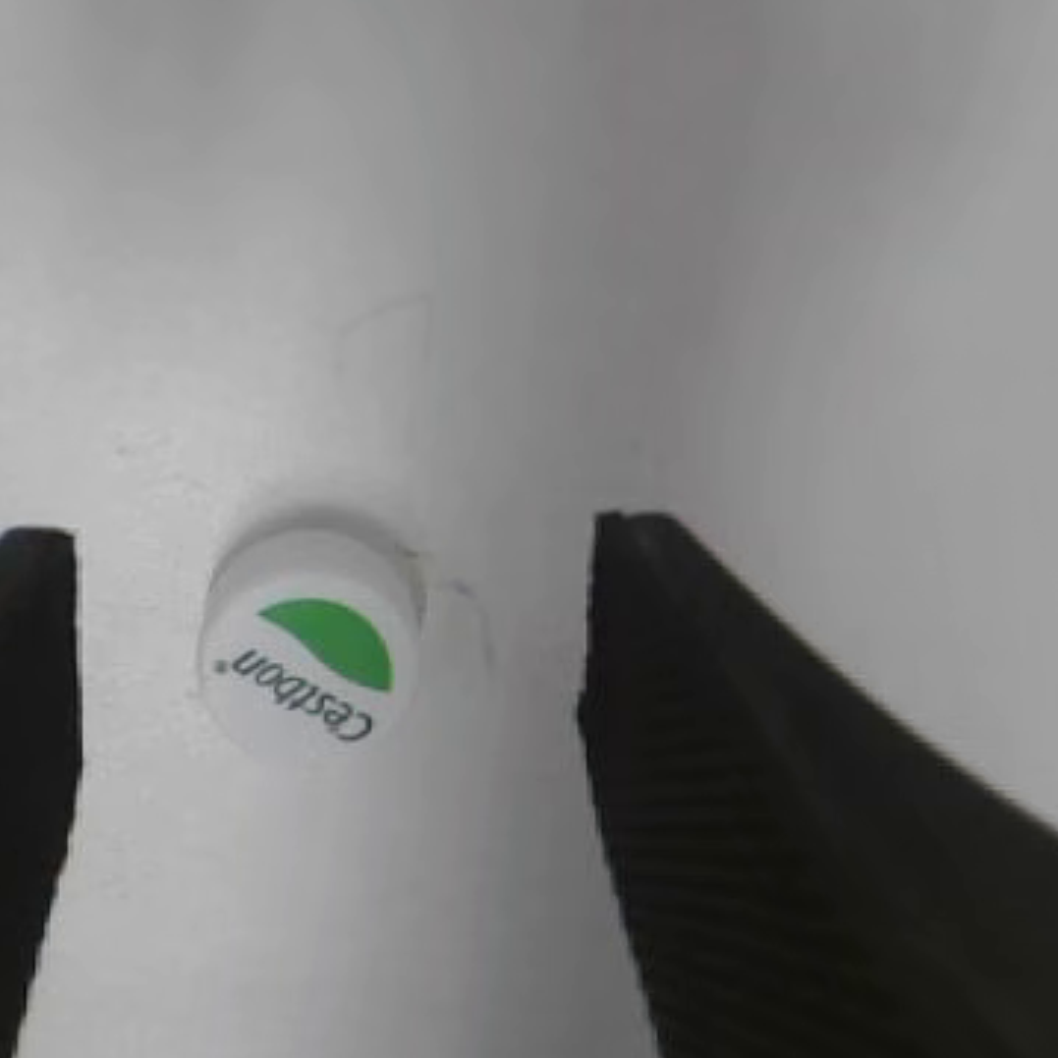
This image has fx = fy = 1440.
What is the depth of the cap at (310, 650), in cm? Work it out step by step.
Actual span ≈ 3.2 cm
Edges: (310, 526), (310, 755)
Apparent span = 755 - 526 = 229 px
Depth = focal length * actual span / apparent span = 1440 * 3.2 / 229 = 20.1 cm
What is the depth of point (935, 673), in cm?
21.8
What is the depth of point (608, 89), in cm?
19.4
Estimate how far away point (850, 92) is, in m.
0.194
